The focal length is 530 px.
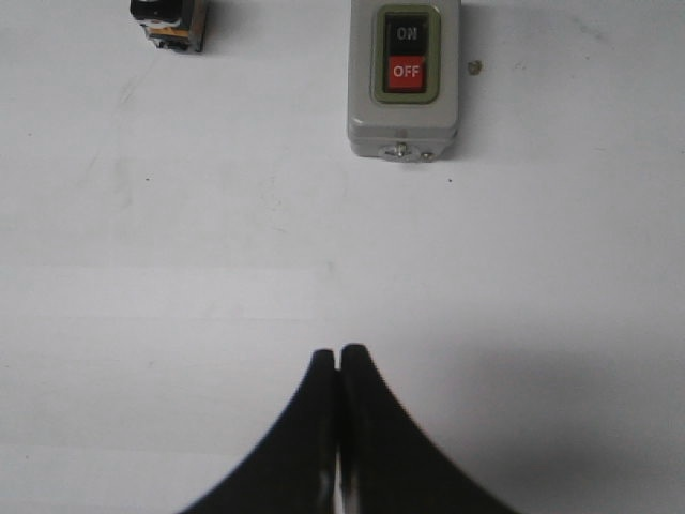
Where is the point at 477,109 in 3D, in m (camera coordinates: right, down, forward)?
(0.085, -0.083, 0.325)

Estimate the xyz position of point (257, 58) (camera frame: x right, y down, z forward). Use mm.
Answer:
(-51, -117, 334)

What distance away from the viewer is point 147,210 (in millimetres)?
318

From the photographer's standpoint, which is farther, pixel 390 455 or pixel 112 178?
pixel 112 178

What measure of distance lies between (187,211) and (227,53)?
0.104 meters

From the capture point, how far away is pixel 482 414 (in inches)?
11.54

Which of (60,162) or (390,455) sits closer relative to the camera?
(390,455)

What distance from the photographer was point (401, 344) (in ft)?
0.988

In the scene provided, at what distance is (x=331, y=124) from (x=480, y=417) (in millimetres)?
191

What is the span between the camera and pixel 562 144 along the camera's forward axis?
31.9cm

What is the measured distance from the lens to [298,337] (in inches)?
11.96

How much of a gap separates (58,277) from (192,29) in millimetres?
166

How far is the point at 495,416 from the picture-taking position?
0.960 feet

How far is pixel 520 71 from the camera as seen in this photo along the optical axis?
1.078 feet

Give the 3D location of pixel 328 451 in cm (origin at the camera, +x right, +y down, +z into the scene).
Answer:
(-0.2, 3.0, 7.6)

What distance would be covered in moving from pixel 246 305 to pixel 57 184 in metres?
0.138

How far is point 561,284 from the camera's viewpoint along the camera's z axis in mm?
304

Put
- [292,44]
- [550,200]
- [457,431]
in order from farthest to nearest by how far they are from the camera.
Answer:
[292,44]
[550,200]
[457,431]

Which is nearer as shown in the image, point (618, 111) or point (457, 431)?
point (457, 431)

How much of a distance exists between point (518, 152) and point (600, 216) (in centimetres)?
6.0

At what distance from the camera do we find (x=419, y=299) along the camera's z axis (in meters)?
0.305

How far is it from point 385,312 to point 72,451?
0.627 ft

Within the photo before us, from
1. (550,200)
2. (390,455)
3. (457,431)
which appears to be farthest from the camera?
(550,200)
